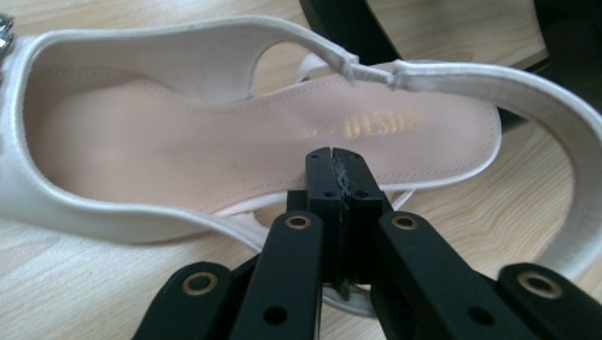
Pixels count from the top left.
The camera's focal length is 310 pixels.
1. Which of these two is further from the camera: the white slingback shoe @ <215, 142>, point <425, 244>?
The white slingback shoe @ <215, 142>
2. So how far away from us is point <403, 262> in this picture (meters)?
0.061 meters
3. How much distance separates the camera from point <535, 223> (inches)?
8.0 inches
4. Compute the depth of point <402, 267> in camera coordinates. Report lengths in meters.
0.061 meters
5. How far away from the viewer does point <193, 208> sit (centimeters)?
13.6 centimeters
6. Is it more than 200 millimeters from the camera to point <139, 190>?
Nope
